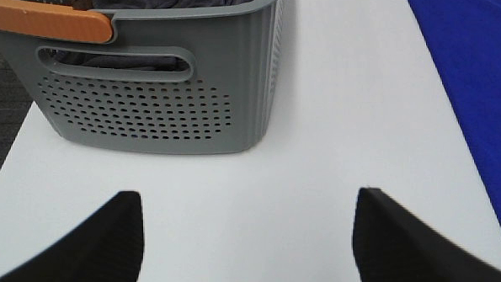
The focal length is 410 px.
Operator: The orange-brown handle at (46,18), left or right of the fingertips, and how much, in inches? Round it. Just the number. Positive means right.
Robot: -5
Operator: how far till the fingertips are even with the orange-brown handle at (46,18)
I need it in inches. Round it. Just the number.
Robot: 7
